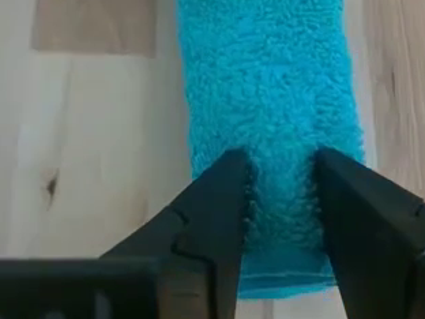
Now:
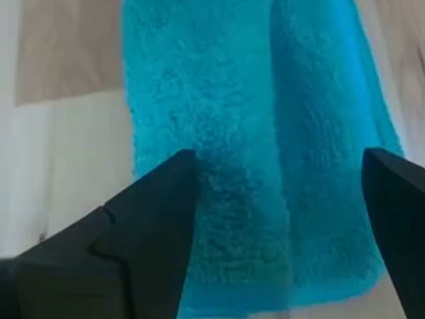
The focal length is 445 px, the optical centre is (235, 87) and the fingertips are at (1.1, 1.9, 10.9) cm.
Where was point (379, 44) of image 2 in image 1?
[363, 61]
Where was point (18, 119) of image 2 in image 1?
[33, 63]
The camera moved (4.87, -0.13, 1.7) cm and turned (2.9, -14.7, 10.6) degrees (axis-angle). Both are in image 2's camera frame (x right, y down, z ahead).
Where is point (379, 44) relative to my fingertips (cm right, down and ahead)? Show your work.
Match in image 1: (363, 61)
Lens distortion: small
With the camera's turn undone = (363, 61) rotated by (-2.9, 14.7, -10.6) degrees = (492, 45)
Disparity in x = 492 - 379 = 113 px
Pixels from centre = 492 - 235 = 257 px
Depth = (focal length * move right - pixels from centre * move ahead) / disparity = (445 * 4.87 - 257 * 1.7) / 113 = (2167.15 - 436.9) / 113 = 1730.25 / 113 = 15.3 cm
Right of the camera = (x - centre x) * depth / focal length = (379 - 235) * 15.3 / 445 = 5.0 cm
Down from the camera = (y - centre y) * depth / focal length = (44 - 87) * 15.3 / 445 = -1.5 cm
From the fingertips = (right, down, depth) - fingertips = (5.0, -1.5, 15.3) - (1.1, 1.9, 10.9) = (3.9, -3.4, 4.4) cm
Between the fingers? no
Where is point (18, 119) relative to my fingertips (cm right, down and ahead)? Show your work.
Match in image 1: (33, 63)
Lens distortion: small
With the camera's turn undone = (33, 63) rotated by (-2.9, 14.7, -10.6) degrees = (159, 111)
Disparity in x = 159 - 18 = 141 px
Pixels from centre = 159 - 235 = -76 px
Depth = (focal length * move right - pixels from centre * move ahead) / disparity = (445 * 4.87 - (-76) * 1.7) / 141 = (2167.15 - (-129.2)) / 141 = 2296.35 / 141 = 16.3 cm
Right of the camera = (x - centre x) * depth / focal length = (18 - 235) * 16.3 / 445 = -7.9 cm
Down from the camera = (y - centre y) * depth / focal length = (119 - 87) * 16.3 / 445 = 1.2 cm
From the fingertips = (right, down, depth) - fingertips = (-7.9, 1.2, 16.3) - (1.1, 1.9, 10.9) = (-9.0, -0.7, 5.4) cm
Between the fingers? no
